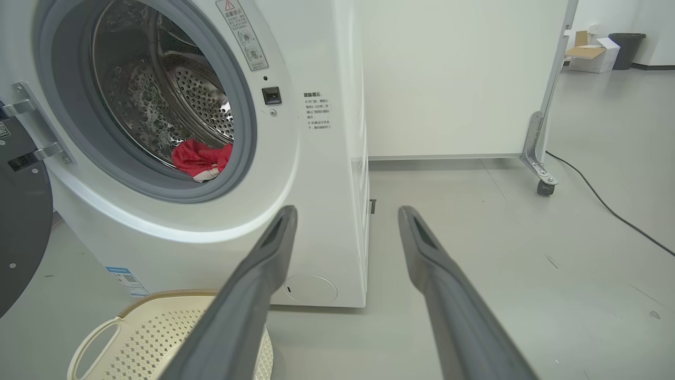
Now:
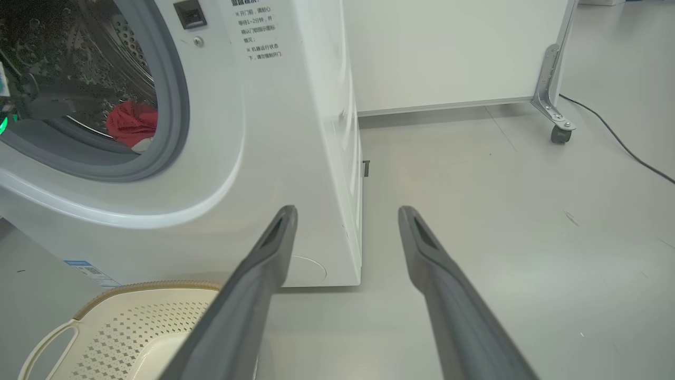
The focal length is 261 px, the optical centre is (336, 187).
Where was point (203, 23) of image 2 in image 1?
[279, 102]
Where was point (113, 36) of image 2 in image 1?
[173, 82]
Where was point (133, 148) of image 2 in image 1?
[194, 177]
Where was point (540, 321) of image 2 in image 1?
[521, 349]
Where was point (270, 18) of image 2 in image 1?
[327, 105]
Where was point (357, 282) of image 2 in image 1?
[363, 304]
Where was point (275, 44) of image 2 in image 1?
[327, 120]
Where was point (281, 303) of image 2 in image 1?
[295, 320]
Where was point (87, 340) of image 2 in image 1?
[125, 338]
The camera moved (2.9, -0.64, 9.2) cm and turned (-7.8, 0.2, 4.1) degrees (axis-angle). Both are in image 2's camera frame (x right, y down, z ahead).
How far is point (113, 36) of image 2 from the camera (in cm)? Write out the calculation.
Match in image 1: (173, 82)
Lens distortion: too large to triangulate
Depth ≈ 51.8 cm
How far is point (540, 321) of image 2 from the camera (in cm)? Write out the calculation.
Match in image 1: (521, 349)
Lens distortion: too large to triangulate
Depth ≈ 38.9 cm
